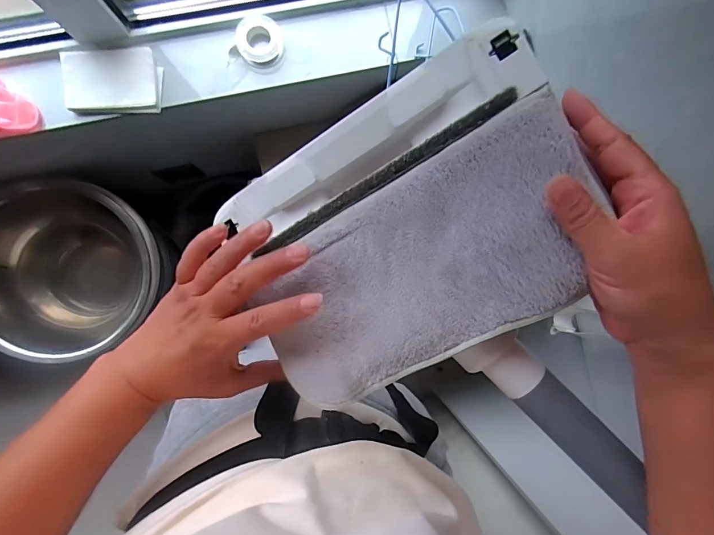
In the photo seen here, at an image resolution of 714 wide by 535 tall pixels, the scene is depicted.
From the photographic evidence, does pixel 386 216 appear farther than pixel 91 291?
No

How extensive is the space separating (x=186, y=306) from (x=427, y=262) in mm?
169

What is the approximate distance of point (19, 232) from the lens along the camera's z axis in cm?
80.6

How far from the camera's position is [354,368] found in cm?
26.3

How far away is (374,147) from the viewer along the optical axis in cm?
27.2

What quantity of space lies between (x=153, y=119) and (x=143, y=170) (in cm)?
11.1

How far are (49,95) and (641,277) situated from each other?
789 millimetres

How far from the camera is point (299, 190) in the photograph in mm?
288

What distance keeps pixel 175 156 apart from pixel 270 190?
27.98 inches

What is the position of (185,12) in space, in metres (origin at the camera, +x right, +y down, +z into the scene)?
(-0.269, -0.402, 0.649)

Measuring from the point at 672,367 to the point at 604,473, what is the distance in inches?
4.42

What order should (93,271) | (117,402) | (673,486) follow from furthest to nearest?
(93,271), (117,402), (673,486)

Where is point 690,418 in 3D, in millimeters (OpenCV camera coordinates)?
(180, 81, 197)

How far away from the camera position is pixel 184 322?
273mm

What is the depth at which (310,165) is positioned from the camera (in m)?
0.283

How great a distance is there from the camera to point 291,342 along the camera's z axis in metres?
0.281

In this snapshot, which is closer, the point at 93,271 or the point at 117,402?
the point at 117,402

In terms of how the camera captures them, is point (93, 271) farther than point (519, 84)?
Yes

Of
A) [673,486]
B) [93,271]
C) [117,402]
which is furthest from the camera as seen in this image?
[93,271]

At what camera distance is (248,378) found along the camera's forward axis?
0.298m

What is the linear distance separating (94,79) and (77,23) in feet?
0.235

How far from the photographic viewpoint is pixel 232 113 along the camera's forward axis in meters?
0.883

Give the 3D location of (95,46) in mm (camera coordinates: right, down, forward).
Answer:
(-399, -338, 638)
